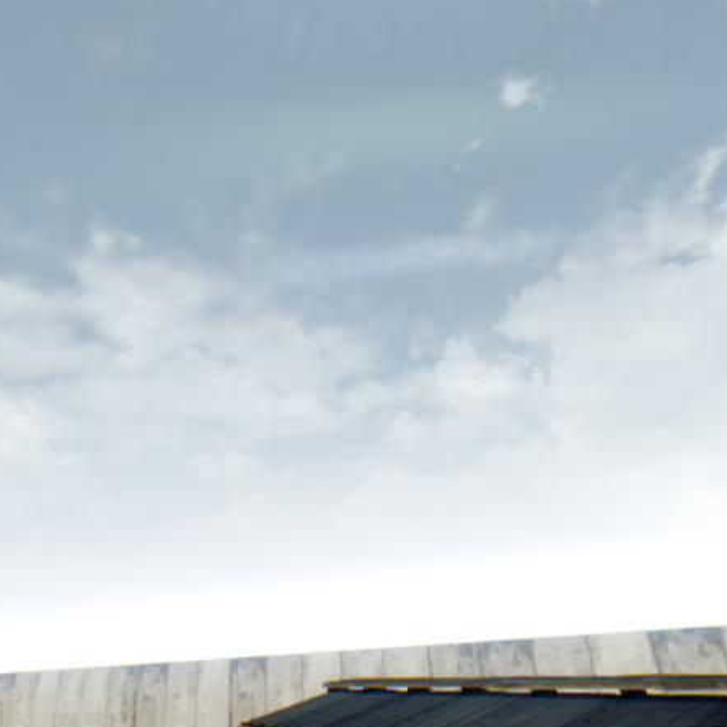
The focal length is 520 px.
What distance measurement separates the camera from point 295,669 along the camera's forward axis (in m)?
14.2

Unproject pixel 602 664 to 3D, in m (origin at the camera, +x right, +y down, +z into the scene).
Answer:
(4.95, 6.11, 10.55)

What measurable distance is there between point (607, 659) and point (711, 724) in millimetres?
7875

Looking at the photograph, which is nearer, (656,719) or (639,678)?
(656,719)

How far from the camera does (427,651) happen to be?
41.1ft

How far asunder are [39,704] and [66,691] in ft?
4.26

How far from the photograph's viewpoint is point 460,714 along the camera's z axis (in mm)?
5759

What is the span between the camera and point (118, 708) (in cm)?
1706

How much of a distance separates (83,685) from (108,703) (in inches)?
52.7

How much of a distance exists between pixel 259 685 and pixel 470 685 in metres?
10.2

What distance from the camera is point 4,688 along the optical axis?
65.9 feet

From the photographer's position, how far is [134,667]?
56.4ft

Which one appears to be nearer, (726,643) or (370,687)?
(370,687)

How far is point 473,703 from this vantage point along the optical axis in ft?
19.9

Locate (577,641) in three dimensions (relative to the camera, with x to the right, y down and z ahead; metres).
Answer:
(4.59, 5.81, 10.89)

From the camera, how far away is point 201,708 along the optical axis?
1546 centimetres

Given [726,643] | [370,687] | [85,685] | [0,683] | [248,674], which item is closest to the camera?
[370,687]

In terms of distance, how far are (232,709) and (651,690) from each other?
35.0 feet

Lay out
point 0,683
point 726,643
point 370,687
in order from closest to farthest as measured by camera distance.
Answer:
point 370,687, point 726,643, point 0,683

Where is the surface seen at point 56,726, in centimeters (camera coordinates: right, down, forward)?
(-953, 1146, 1821)

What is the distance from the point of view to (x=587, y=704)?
498 centimetres

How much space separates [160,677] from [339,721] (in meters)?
12.1

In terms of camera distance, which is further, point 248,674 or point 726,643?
point 248,674
